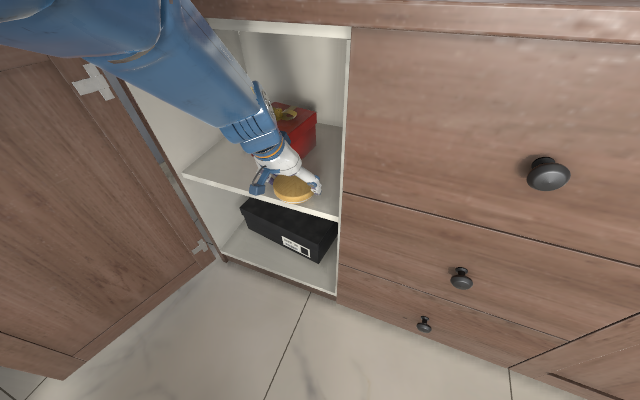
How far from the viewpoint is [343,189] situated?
0.418 meters

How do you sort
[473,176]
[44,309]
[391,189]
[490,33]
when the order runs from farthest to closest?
1. [44,309]
2. [391,189]
3. [473,176]
4. [490,33]

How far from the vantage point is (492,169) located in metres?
0.301

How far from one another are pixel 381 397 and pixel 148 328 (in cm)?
72.6

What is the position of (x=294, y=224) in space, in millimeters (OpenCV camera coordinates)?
(-82, 79, 804)

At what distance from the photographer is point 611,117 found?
227 mm

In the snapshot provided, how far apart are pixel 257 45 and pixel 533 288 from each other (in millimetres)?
844

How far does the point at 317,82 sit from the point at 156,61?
61.9 cm

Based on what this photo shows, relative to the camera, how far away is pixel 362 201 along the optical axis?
1.380 ft

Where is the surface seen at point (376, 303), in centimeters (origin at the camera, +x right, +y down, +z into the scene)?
(14.9, 27.4, 65.9)

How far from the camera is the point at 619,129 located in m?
0.231

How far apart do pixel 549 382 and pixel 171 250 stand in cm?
102.9

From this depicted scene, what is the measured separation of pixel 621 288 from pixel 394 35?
18.05 inches

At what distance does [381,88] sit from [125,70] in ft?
0.776

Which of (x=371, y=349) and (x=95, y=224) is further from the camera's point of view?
(x=371, y=349)

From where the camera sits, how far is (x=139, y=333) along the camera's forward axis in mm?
779

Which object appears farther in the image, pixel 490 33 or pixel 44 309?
pixel 44 309

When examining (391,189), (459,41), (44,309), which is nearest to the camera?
(459,41)

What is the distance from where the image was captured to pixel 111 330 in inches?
26.77

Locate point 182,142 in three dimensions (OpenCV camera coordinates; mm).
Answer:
(-345, -144, 625)

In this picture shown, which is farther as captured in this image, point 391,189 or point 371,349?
point 371,349

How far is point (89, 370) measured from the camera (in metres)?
0.713

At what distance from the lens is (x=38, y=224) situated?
0.463 m
